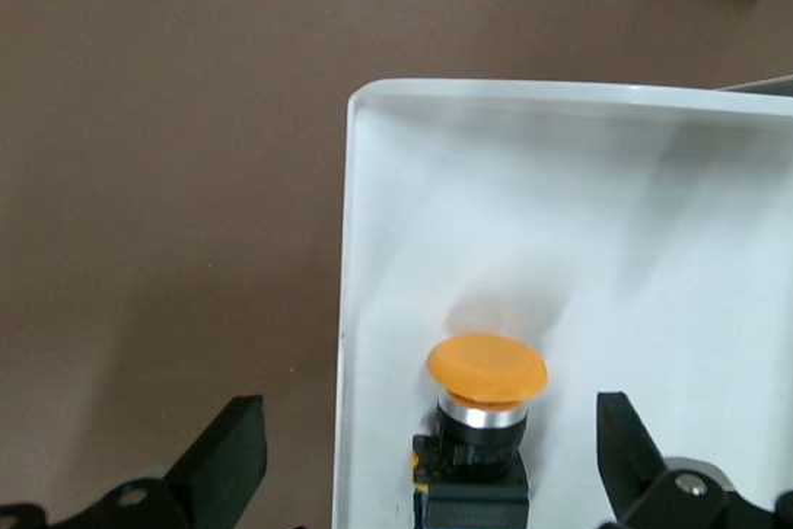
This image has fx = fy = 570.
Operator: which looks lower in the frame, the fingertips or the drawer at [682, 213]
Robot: the fingertips
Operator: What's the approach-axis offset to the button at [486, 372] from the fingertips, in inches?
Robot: 0.5
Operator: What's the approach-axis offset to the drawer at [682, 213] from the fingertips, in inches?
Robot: 1.7
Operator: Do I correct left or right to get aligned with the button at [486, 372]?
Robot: right
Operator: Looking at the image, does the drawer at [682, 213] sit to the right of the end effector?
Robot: yes
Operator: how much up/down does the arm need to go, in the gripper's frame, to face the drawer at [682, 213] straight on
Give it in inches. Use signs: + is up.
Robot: 2.0
